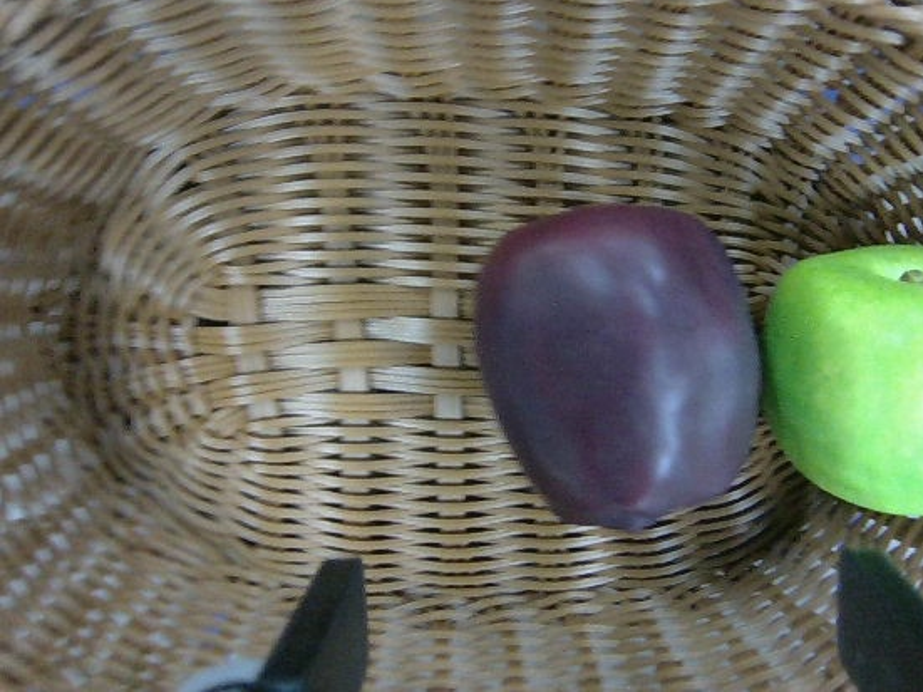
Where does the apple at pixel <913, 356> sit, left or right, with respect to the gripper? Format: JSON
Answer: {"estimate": "right"}
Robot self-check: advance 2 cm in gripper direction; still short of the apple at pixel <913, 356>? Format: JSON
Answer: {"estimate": true}
